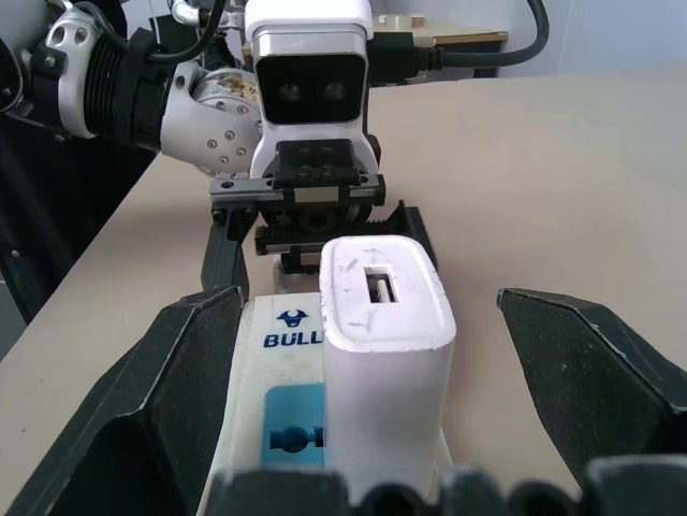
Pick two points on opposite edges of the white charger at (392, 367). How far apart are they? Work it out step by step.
Real size: about 2.2 cm
Opposite edges: (325, 370), (448, 366)
Size in the image = sqrt((448 - 325)^2 + (370 - 366)^2) = 123 px
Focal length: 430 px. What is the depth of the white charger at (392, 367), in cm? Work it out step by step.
Depth = focal length * real size / size in the image = 430 * 2.2 / 123 = 7.7 cm
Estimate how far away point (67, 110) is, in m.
0.230
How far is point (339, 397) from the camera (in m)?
0.080
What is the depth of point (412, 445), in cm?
8.4
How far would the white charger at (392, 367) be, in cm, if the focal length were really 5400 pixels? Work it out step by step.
Depth = focal length * real size / size in the image = 5400 * 2.2 / 123 = 96.6 cm
